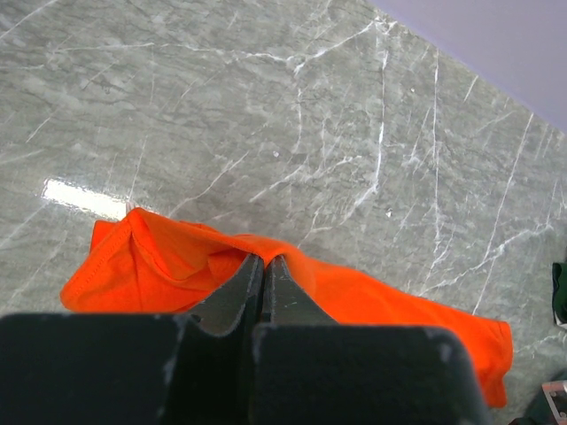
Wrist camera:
Q: Checking: how far is the cloth at [354, 297] from my camera right now, in inches? Leave out the unit.
A: 15.9
Q: Please estimate how far the cloth at [354, 297] lies from the spot at [454, 150]. I need it in inches. Leave out the unit.
A: 11.6
Q: Could you estimate how far the spot at [39, 166] is from the camera, in inches? Leave out the unit.
A: 12.3
Q: Straight-line distance, the spot at [516, 142] to the spot at [472, 296], in inches? Leave out the unit.
A: 11.4
Q: Is the spot at [472, 296] or is the spot at [516, 142] the farther one from the camera?
A: spot at [516, 142]
Q: What depth would a depth sensor at the camera report for the spot at [306, 67], in inches? Leave out the unit.
A: 17.3
